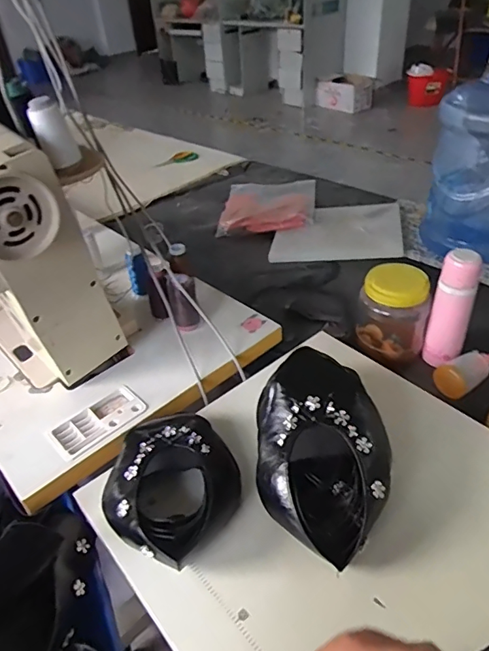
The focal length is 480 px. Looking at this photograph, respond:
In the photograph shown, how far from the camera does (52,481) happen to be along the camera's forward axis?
2.294 ft

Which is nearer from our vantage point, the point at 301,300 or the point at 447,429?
the point at 447,429

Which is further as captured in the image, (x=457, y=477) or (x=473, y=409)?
(x=473, y=409)

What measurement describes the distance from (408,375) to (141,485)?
0.562 m

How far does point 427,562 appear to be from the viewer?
0.585 metres

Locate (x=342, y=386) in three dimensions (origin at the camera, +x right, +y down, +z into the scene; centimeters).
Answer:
(13.6, 8.5, 66.9)

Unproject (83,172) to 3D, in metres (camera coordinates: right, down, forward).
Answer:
(-0.242, -0.230, 0.721)

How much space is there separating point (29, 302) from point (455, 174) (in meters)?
0.936

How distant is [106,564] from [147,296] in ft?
2.086

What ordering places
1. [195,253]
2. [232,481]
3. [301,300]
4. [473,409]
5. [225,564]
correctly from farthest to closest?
1. [195,253]
2. [301,300]
3. [473,409]
4. [232,481]
5. [225,564]

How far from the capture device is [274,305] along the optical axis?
107.2cm

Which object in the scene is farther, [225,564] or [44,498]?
[44,498]

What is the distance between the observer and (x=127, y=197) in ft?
4.442

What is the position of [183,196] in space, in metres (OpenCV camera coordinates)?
(-0.203, -0.430, 1.594)

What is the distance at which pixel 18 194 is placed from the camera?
58.3 centimetres

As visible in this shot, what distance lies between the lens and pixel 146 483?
65.2 cm

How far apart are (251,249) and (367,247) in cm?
30.2

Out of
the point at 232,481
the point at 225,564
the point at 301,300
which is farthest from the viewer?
the point at 301,300

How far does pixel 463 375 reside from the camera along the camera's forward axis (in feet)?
2.863

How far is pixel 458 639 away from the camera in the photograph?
0.528 m

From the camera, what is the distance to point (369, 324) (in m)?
1.004

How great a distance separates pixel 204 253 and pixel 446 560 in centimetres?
87.5

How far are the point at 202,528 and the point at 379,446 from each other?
0.843ft
